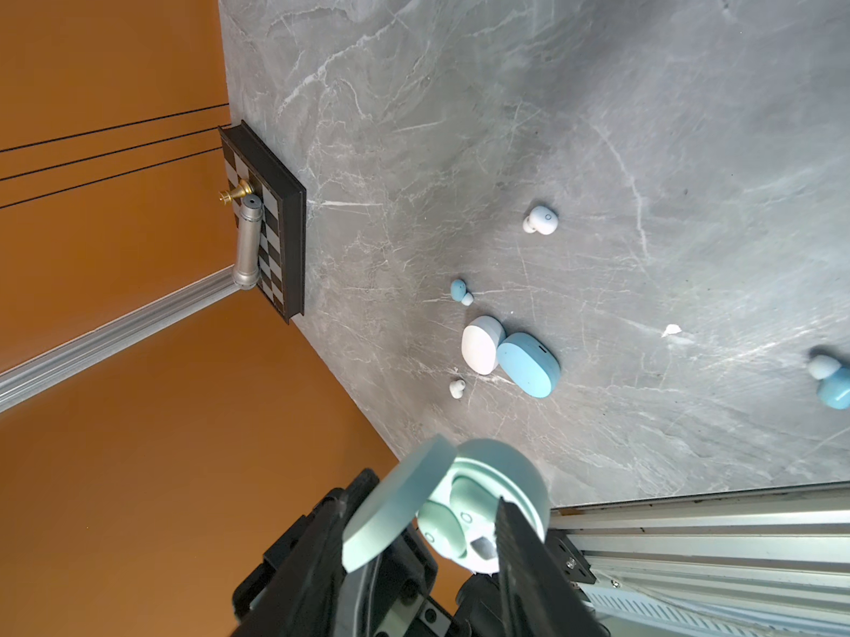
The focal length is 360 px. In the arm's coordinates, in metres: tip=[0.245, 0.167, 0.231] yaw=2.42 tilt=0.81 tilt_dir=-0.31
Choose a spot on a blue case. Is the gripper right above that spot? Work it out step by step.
Blue case: pixel (528, 363)
Spot straight below the gripper: (451, 489)
Error right in the image: about -0.053 m (measured in the arm's xy plane; from this camera angle, the point appears right of the landing spot)
Error up in the image: about -0.150 m (measured in the arm's xy plane; from this camera angle, the point appears above the landing spot)
Image right, in the arm's axes = (cos(yaw), sin(yaw)) = (cos(2.42), sin(2.42)) = (-0.751, 0.661)
Image up, in the arm's axes = (-sin(yaw), cos(yaw)) = (-0.661, -0.751)
Move = error right * image right + error up * image up = -0.053 * (-0.751, 0.661) + (-0.150) * (-0.661, -0.751) = (0.139, 0.078) m
Target = tip + move = (0.245, 0.167) + (0.139, 0.078) = (0.384, 0.245) m
Distance to move = sqrt(0.139^2 + 0.078^2) = 0.159 m
Lined up (within 0.02 m)? 0.159 >= 0.02, so no
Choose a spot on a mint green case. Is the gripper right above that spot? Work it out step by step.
Mint green case: pixel (524, 476)
Spot straight below the gripper: (451, 489)
Error right in the image: about 0.012 m
Error up in the image: about -0.011 m (measured in the arm's xy plane; from this camera angle, the point appears above the landing spot)
Image right, in the arm's axes = (cos(yaw), sin(yaw)) = (cos(2.42), sin(2.42)) = (-0.751, 0.661)
Image up, in the arm's axes = (-sin(yaw), cos(yaw)) = (-0.661, -0.751)
Move = error right * image right + error up * image up = 0.012 * (-0.751, 0.661) + (-0.011) * (-0.661, -0.751) = (-0.002, 0.016) m
Target = tip + move = (0.245, 0.167) + (-0.002, 0.016) = (0.243, 0.183) m
Distance to move = sqrt((-0.002)^2 + 0.016^2) = 0.016 m
Lined up (within 0.02 m)? 0.016 < 0.02, so yes
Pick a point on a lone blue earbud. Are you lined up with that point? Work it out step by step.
Lone blue earbud: pixel (838, 384)
Spot straight below the gripper: (451, 489)
Error right in the image: about 0.101 m
Error up in the image: about -0.051 m (measured in the arm's xy plane; from this camera angle, the point appears above the landing spot)
Image right, in the arm's axes = (cos(yaw), sin(yaw)) = (cos(2.42), sin(2.42)) = (-0.751, 0.661)
Image up, in the arm's axes = (-sin(yaw), cos(yaw)) = (-0.661, -0.751)
Move = error right * image right + error up * image up = 0.101 * (-0.751, 0.661) + (-0.051) * (-0.661, -0.751) = (-0.042, 0.105) m
Target = tip + move = (0.245, 0.167) + (-0.042, 0.105) = (0.203, 0.272) m
Distance to move = sqrt((-0.042)^2 + 0.105^2) = 0.113 m
Lined up (within 0.02 m)? 0.113 >= 0.02, so no
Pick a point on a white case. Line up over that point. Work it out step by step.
White case: pixel (482, 351)
Spot straight below the gripper: (451, 489)
Error right in the image: about -0.100 m (measured in the arm's xy plane; from this camera angle, the point appears right of the landing spot)
Error up in the image: about -0.168 m (measured in the arm's xy plane; from this camera angle, the point appears above the landing spot)
Image right, in the arm's axes = (cos(yaw), sin(yaw)) = (cos(2.42), sin(2.42)) = (-0.751, 0.661)
Image up, in the arm's axes = (-sin(yaw), cos(yaw)) = (-0.661, -0.751)
Move = error right * image right + error up * image up = -0.100 * (-0.751, 0.661) + (-0.168) * (-0.661, -0.751) = (0.186, 0.060) m
Target = tip + move = (0.245, 0.167) + (0.186, 0.060) = (0.431, 0.227) m
Distance to move = sqrt(0.186^2 + 0.060^2) = 0.195 m
Already lined up (within 0.02 m)? 0.195 >= 0.02, so no
